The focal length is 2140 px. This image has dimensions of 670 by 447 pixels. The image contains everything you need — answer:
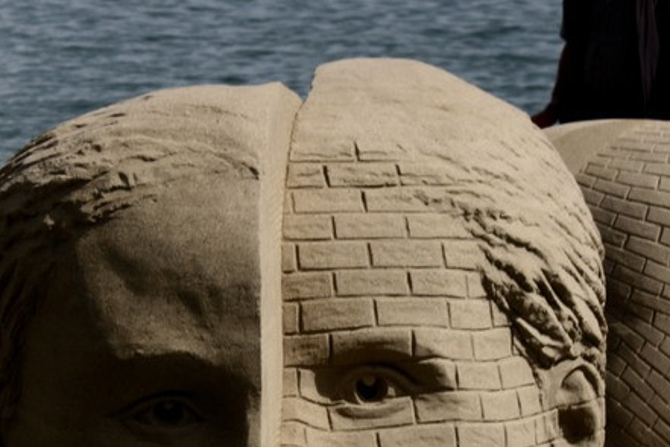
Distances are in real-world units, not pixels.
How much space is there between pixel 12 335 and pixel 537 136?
4.69 feet

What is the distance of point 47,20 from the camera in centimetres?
2953

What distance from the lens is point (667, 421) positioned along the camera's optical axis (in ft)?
20.3

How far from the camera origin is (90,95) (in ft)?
78.5

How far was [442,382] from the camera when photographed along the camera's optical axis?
4.37 m

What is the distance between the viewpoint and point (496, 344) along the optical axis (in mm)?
4482

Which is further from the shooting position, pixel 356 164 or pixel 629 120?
pixel 629 120

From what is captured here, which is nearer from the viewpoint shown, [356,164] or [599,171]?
[356,164]

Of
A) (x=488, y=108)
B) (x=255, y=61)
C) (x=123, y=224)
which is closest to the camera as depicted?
(x=123, y=224)

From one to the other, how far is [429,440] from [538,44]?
24.2 metres

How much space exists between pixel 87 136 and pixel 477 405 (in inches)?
38.2

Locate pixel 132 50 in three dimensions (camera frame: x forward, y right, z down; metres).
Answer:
(27.17, -2.56, -2.19)

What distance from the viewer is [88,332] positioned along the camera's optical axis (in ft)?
13.7

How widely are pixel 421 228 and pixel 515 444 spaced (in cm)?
49

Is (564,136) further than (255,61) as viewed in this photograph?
No

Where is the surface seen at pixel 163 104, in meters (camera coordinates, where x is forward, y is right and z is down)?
(4.45, -0.36, -0.25)

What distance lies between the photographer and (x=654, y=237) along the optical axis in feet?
20.3

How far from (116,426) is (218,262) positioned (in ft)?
1.31

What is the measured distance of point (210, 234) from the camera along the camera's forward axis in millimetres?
4105

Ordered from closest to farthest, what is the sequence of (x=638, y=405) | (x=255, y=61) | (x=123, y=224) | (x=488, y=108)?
(x=123, y=224)
(x=488, y=108)
(x=638, y=405)
(x=255, y=61)

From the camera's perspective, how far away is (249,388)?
4.07m

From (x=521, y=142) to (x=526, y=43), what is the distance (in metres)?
23.6

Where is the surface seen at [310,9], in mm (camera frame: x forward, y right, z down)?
(31993, -366, -3170)
